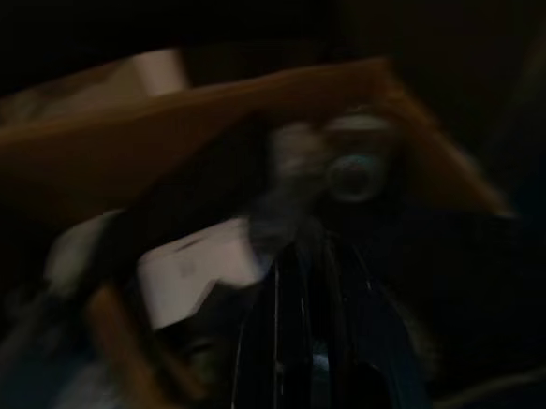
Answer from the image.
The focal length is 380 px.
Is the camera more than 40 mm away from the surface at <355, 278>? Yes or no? yes
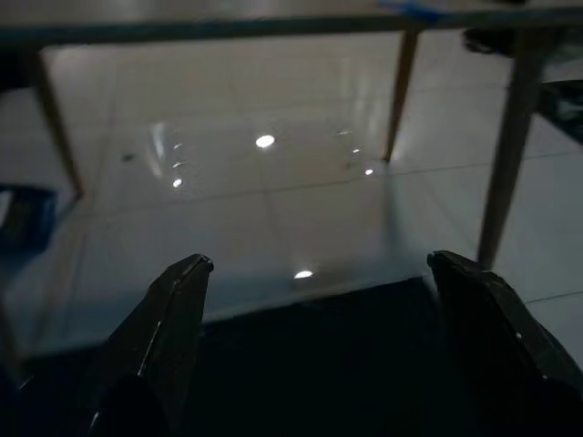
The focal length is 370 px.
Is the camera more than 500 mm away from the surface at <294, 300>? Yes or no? yes
